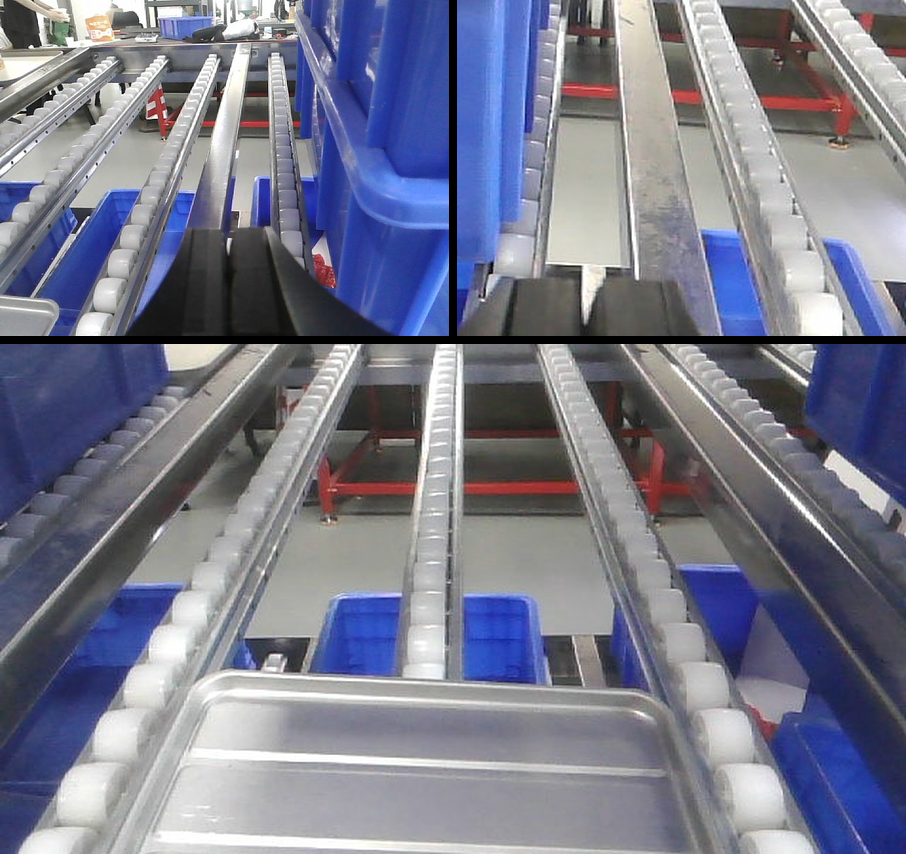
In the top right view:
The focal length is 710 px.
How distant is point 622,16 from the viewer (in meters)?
0.721

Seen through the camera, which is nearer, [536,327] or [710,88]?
[536,327]

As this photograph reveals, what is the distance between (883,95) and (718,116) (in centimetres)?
16.9

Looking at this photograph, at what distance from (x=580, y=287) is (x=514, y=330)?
1.8 centimetres

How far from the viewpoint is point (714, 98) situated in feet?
2.104

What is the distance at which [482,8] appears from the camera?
0.937 ft

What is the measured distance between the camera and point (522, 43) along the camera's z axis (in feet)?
1.126

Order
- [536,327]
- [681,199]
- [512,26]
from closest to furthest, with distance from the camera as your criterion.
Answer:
[536,327] → [512,26] → [681,199]

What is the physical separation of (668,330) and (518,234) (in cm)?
34.0

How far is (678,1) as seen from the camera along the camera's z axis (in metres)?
0.910

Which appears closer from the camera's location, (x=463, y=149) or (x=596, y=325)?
(x=596, y=325)

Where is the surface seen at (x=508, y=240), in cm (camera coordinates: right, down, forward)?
(-10.2, 4.3, 41.7)

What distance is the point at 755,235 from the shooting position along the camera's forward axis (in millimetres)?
475

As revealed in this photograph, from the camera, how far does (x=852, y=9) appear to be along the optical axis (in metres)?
1.079

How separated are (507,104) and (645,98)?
0.669 feet

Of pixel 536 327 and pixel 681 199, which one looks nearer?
pixel 536 327

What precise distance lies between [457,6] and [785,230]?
0.257 metres

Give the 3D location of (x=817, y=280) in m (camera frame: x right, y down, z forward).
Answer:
(0.075, 0.064, 0.422)

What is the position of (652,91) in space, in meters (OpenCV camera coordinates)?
(-0.022, -0.059, 0.553)

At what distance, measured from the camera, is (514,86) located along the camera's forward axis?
1.154 feet

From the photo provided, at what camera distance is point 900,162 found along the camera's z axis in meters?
0.649

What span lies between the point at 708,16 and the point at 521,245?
1.514 feet

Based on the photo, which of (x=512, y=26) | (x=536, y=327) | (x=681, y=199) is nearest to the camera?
(x=536, y=327)
